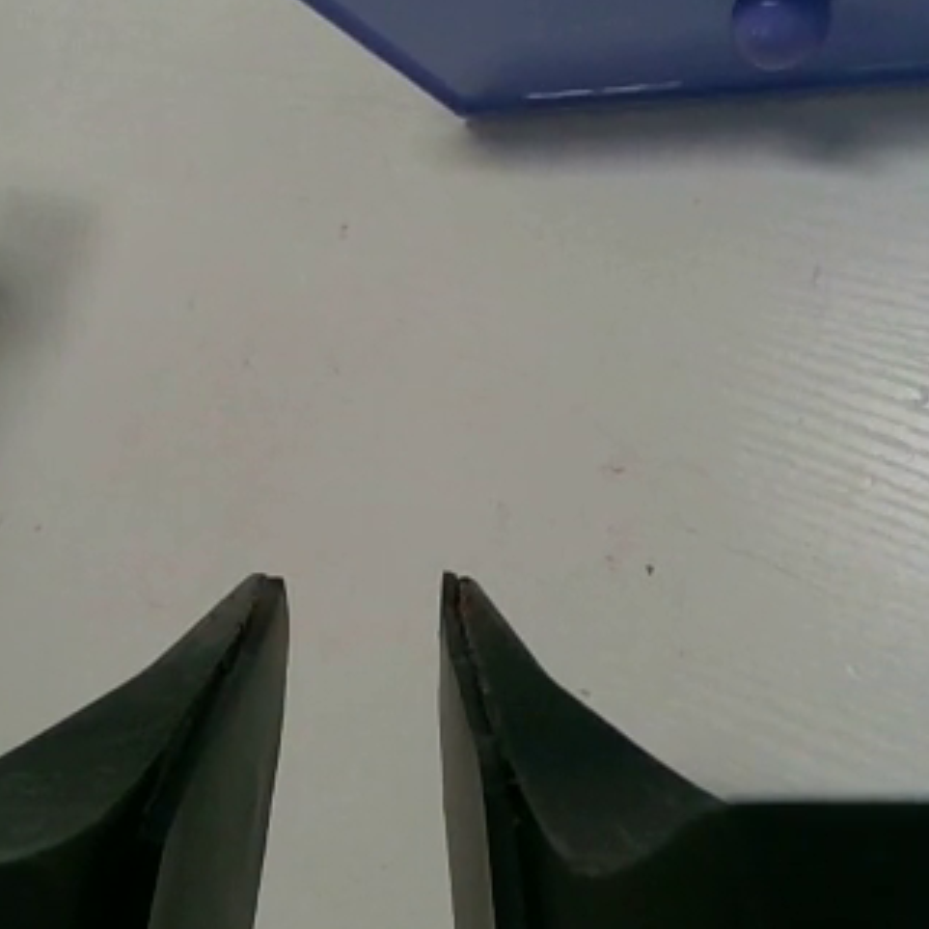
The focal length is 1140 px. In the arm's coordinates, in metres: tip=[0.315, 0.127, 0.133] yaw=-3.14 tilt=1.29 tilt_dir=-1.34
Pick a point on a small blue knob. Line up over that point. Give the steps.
Small blue knob: at (777, 21)
Spot straight below the gripper: (737, 700)
Gap right in the image ~ 0.039 m
Gap up in the image ~ 0.123 m
Image right, in the arm's axes = (cos(yaw), sin(yaw)) = (cos(-3.14), sin(-3.14)) = (-1.000, -0.002)
Image up, in the arm's axes = (-sin(yaw), cos(yaw)) = (0.002, -1.000)
Move = gap right * image right + gap up * image up = 0.039 * (-1.000, -0.002) + 0.123 * (0.002, -1.000) = (-0.039, -0.123) m
Target = tip + move = (0.315, 0.127) + (-0.039, -0.123) = (0.276, 0.004) m
Length of the move = sqrt((-0.039)**2 + (-0.123)**2) = 0.129 m
Lined up to begin with (within 0.02 m)? 0.129 >= 0.02, so no
